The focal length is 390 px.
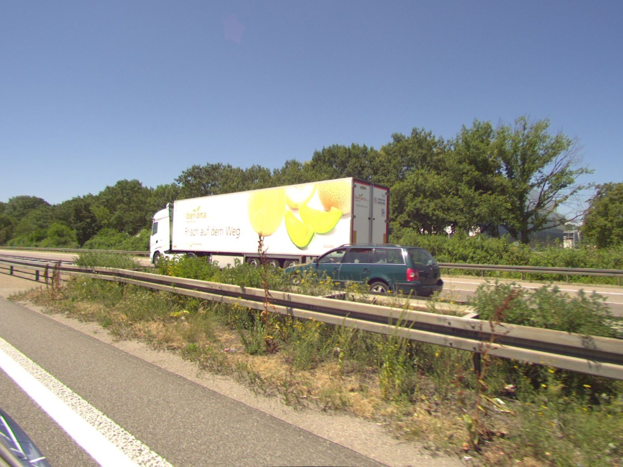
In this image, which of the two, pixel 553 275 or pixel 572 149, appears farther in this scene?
pixel 572 149

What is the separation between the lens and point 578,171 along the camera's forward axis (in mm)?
35988

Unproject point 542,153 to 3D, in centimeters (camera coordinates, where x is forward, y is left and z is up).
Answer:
(3602, -2155, 720)

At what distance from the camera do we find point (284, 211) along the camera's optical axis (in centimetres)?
1689

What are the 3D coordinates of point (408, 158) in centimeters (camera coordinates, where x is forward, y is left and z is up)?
(4475, -1121, 839)

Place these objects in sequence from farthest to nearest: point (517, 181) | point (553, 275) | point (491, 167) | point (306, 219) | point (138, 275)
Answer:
point (491, 167) > point (517, 181) > point (306, 219) > point (138, 275) > point (553, 275)

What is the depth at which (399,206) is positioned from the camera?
43.1ft

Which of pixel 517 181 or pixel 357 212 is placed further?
pixel 517 181

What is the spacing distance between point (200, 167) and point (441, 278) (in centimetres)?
6501

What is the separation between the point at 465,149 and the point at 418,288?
31.9 m

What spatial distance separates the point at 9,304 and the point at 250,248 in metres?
10.3

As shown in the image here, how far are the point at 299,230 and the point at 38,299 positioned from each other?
921cm

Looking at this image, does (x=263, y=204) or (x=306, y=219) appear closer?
(x=306, y=219)

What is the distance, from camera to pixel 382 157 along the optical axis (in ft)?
157

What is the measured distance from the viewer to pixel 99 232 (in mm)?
73824

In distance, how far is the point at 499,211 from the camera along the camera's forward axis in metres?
34.1

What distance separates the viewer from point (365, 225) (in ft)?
45.8

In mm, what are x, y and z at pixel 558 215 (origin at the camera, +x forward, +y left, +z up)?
(34340, -21944, 1575)

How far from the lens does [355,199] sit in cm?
1430

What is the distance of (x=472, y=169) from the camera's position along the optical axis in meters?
36.8

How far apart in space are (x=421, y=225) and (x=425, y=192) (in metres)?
1.29

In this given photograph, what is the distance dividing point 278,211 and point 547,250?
53.2 ft

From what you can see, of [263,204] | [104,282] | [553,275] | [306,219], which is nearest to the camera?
[553,275]
